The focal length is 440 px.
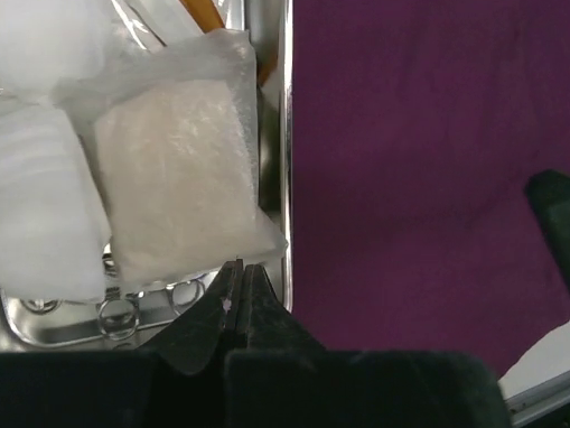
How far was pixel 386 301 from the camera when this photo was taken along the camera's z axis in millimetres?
348

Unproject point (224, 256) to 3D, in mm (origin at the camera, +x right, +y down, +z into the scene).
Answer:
(-32, 22, 227)

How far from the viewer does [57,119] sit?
19.0cm

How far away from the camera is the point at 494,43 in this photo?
33.1 cm

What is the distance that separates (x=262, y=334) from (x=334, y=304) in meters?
0.25

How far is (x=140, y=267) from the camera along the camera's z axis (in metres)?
0.22

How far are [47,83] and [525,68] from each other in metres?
0.34

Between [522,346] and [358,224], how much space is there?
260 millimetres

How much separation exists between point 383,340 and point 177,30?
274 millimetres

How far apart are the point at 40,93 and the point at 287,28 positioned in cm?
11.6

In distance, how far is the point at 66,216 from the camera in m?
0.19

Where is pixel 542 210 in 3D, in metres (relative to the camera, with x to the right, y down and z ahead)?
(0.089, -0.001, 0.155)

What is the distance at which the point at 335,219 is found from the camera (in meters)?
0.31

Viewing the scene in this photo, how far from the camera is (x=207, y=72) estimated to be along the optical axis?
0.703 feet

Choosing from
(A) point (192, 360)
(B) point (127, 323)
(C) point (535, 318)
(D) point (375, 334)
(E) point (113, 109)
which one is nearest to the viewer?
(A) point (192, 360)

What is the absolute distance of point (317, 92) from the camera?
10.87 inches

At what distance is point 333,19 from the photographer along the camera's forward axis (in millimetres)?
268

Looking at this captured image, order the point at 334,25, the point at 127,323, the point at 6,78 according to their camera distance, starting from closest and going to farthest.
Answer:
the point at 6,78, the point at 127,323, the point at 334,25

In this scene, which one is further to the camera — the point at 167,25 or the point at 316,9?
the point at 316,9

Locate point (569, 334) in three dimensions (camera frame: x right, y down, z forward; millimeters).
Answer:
(313, 133, 493)

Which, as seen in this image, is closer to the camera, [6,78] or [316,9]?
[6,78]

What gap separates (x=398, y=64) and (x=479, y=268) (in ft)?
0.64

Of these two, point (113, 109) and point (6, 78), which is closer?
point (6, 78)
